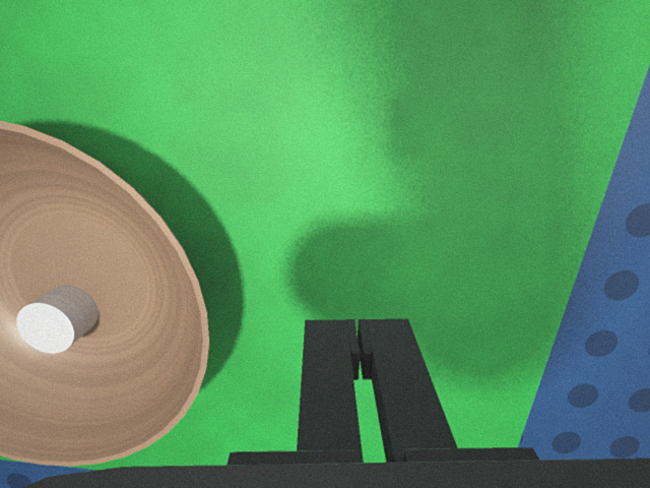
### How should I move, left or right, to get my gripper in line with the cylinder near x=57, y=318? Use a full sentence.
The cylinder near x=57, y=318 is positioned to the gripper's left.

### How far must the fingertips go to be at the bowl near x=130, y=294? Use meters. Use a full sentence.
The Euclidean distance from the gripper fingertips to the bowl near x=130, y=294 is 0.17 meters.

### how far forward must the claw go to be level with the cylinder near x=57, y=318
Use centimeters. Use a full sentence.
Looking down the gripper's axis, the fingertips are behind the cylinder near x=57, y=318 by 8 centimeters.

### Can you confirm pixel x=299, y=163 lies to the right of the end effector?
Nope

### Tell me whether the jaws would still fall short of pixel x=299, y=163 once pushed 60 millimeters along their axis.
Yep

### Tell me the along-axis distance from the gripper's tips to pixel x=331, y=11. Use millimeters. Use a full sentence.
The approach-axis offset between the TCP and pixel x=331, y=11 is 112 millimeters.

